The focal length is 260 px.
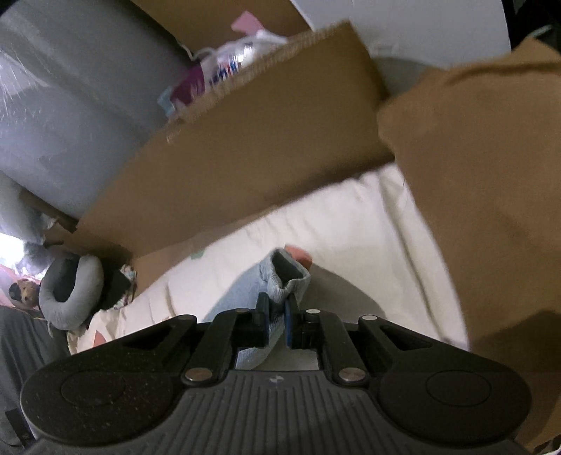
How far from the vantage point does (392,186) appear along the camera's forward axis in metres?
0.288

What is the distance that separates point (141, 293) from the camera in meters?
0.603

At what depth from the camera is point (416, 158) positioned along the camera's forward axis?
156 millimetres

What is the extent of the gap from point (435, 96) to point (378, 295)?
0.205 metres

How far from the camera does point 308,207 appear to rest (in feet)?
1.176

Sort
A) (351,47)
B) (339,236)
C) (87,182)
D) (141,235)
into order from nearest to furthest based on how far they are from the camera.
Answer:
(351,47)
(339,236)
(87,182)
(141,235)

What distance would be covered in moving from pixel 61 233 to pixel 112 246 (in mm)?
179

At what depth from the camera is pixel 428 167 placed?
0.146 metres

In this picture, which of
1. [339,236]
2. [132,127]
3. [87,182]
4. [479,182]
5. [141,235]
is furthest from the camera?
[141,235]

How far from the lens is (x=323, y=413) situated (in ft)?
0.149

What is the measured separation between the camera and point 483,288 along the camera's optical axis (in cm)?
10.6

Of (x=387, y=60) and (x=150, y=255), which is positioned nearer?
(x=387, y=60)

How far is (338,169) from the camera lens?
0.332 metres

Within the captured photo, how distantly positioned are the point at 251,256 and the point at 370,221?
18.4cm

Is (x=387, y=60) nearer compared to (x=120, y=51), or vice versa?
(x=387, y=60)

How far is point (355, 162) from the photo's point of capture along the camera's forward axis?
318 mm

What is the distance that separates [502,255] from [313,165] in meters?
0.260

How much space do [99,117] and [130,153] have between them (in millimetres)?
98

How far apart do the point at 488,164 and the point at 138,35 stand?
60.8cm

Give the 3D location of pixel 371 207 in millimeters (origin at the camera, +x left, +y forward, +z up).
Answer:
(-108, 295, 37)

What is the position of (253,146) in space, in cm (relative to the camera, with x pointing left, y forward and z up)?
(3.2, 30.3, 11.2)

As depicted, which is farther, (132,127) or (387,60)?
(132,127)

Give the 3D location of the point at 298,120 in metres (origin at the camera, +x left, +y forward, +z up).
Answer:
(-0.019, 0.259, 0.127)
